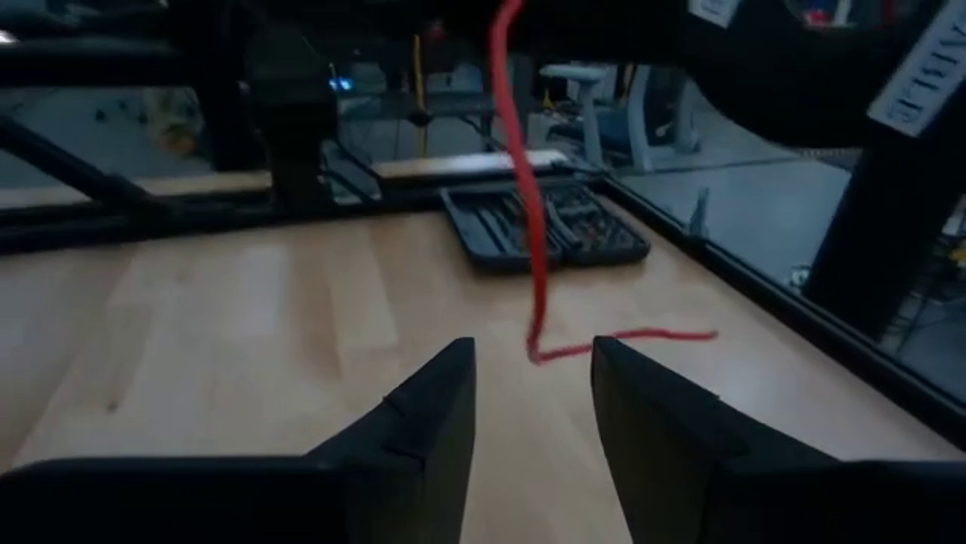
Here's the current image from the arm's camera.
The tool tray at (592, 241) sits on which side of the fingers, left or right?
=> right
The tool tray at (592, 241): still ahead of the fingertips after they advance 62 centimetres in the direction they face? Yes or no?
=> no
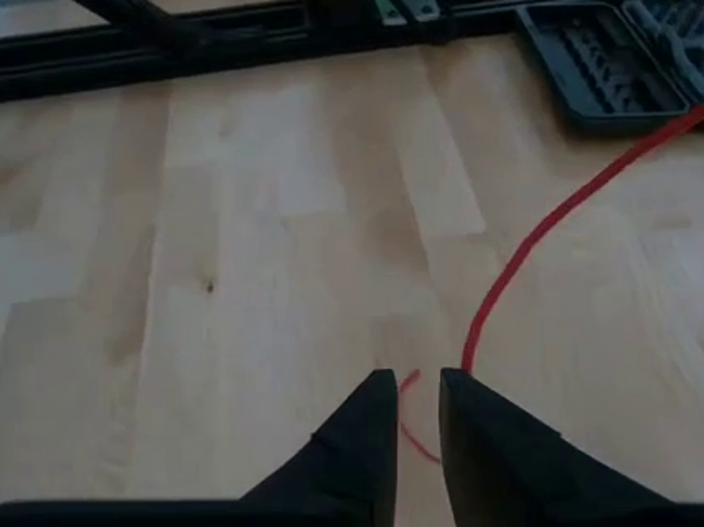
The dark tool tray at (637, 63) sits on which side of the fingers, left or right?
=> right
The dark tool tray at (637, 63): still ahead of the fingertips after they advance 17 centimetres in the direction they face? Yes or no?
=> yes
